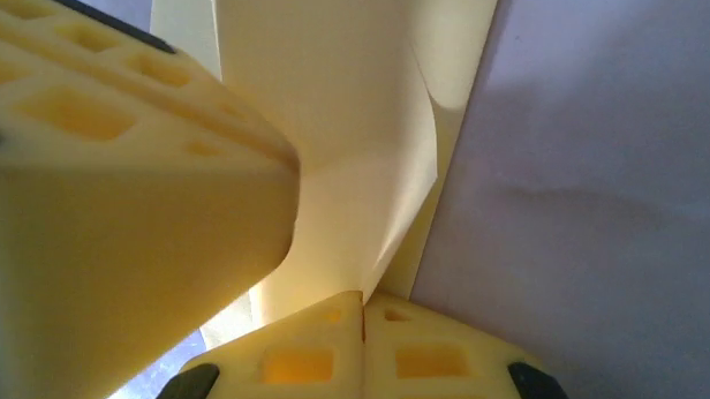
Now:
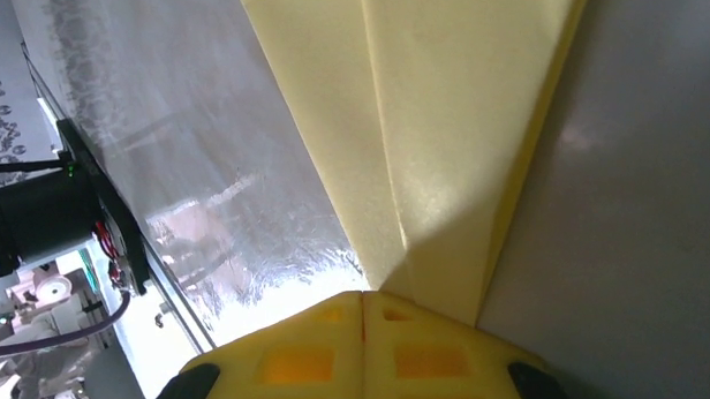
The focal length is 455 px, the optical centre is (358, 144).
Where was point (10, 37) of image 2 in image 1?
out of view
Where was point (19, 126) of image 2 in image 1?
out of view
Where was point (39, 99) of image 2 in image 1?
out of view
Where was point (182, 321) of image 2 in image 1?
out of view
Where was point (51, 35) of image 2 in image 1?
out of view
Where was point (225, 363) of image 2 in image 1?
on the gripper
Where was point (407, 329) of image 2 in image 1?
on the gripper
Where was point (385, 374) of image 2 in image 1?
on the gripper
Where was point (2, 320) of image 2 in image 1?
out of view
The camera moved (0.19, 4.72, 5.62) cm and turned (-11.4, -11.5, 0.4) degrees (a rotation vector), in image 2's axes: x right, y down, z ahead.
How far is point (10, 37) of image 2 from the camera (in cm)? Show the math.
Same point in image 1: out of view, so can't triangulate
Estimated depth ≈ 54.9 cm
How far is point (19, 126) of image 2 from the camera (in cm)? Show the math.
Same point in image 1: out of view, so can't triangulate
Estimated depth ≈ 59.4 cm
